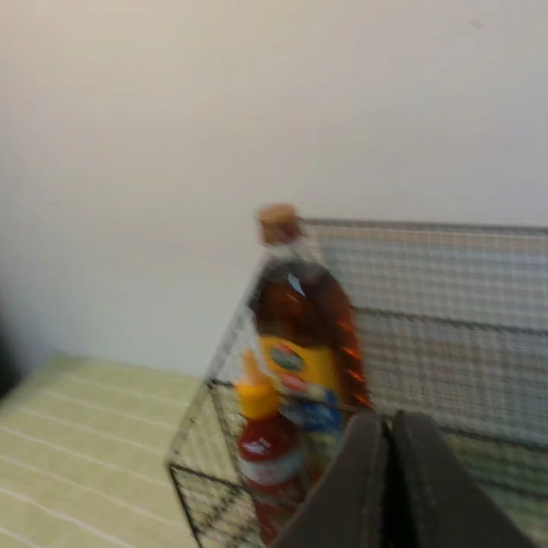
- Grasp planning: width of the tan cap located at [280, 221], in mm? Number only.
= 30
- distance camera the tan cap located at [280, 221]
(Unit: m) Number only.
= 0.505
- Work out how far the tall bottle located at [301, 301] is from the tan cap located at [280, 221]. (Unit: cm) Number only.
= 6.3
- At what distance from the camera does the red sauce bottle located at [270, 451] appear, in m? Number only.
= 0.546
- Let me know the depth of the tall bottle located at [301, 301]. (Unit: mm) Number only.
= 523
